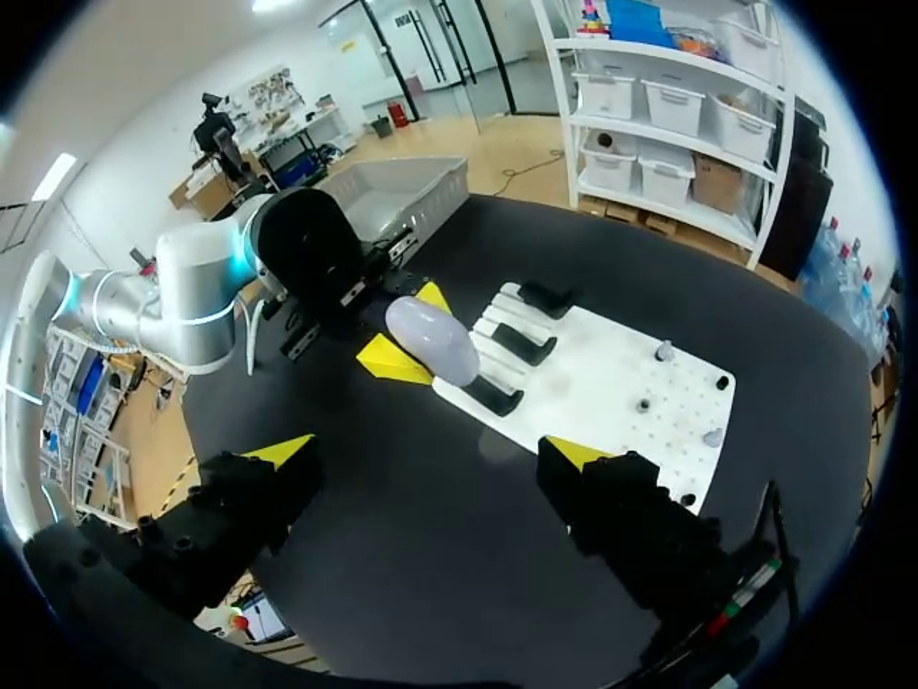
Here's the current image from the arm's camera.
Q: Would the gripper, opening to 0.04 metres, be wide enough for the case at <431, 340>? Yes or no?
A: yes
Q: i want the black cases at <495, 395> where the case at <431, 340> is. how far left/right, up/down and forward/back in camera terms? Give it in m.
A: left: 0.053 metres, up: 0.051 metres, back: 0.122 metres
